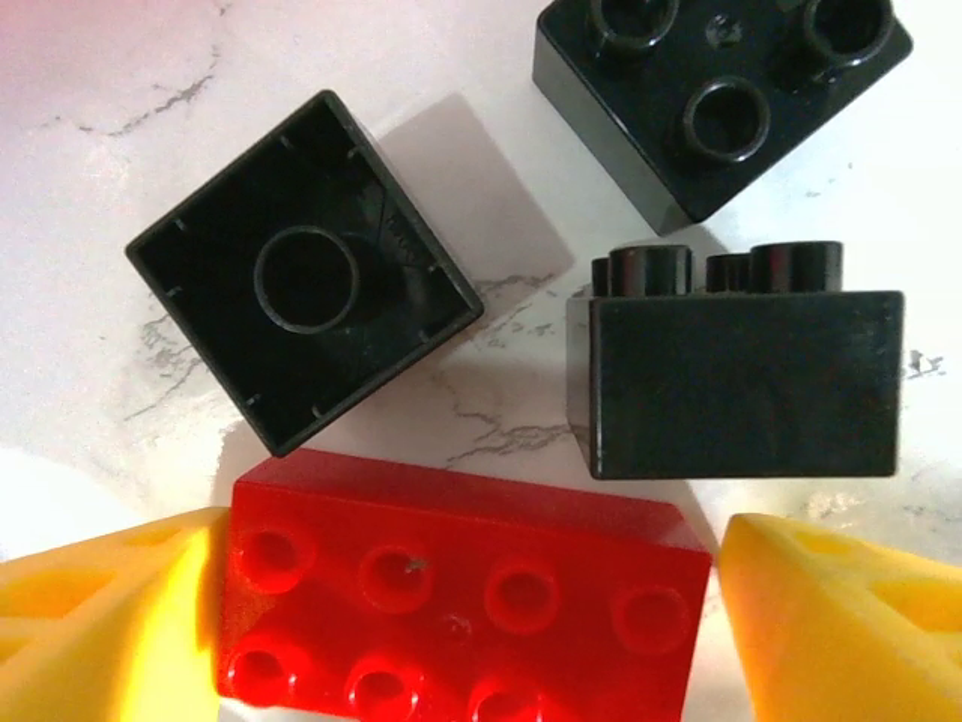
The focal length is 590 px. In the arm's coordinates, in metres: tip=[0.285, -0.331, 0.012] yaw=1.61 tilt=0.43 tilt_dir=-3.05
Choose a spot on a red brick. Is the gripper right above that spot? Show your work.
Red brick: at (466, 624)
Going straight down, the gripper lands at: (484, 541)
Error right in the picture ~ -0.002 m
Error up in the picture ~ -0.003 m
Picture right, in the arm's axes = (cos(yaw), sin(yaw)) = (cos(1.61), sin(1.61)) = (-0.039, 0.999)
Picture up, in the arm's axes = (-sin(yaw), cos(yaw)) = (-0.999, -0.039)
Move = error right * picture right + error up * picture up = -0.002 * (-0.039, 0.999) + (-0.003) * (-0.999, -0.039) = (0.003, -0.002) m
New position = tip + move = (0.285, -0.331) + (0.003, -0.002) = (0.288, -0.333) m
Distance to move = sqrt(0.003**2 + (-0.002)**2) = 0.004 m
Lined up (within 0.02 m)? 0.004 < 0.02, so yes
